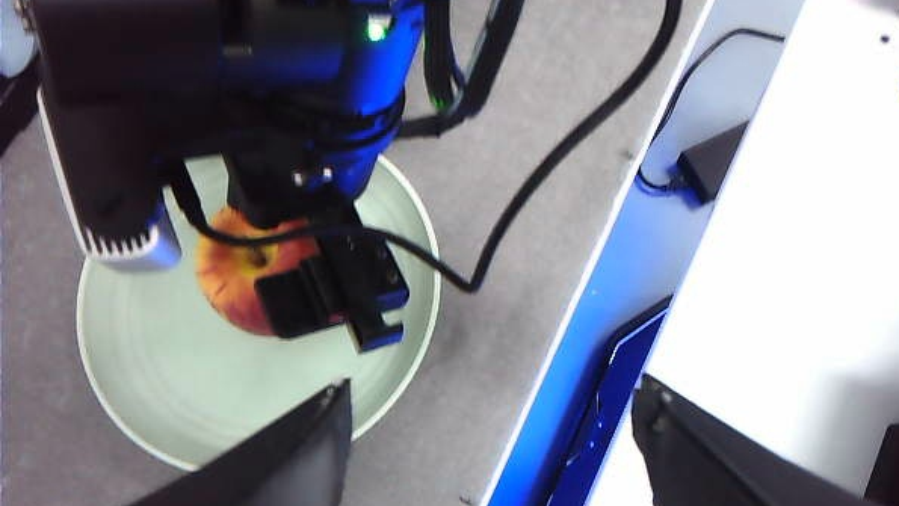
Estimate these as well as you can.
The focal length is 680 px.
lateral move to align with the apple at (227,271): left: 0.13 m
TCP lateral offset to the green plate at (189,384): left: 0.17 m
measured depth of the green plate at (189,384): 0.38 m
fingers to the apple at (227,271) forward along the tool axis: 0.19 m
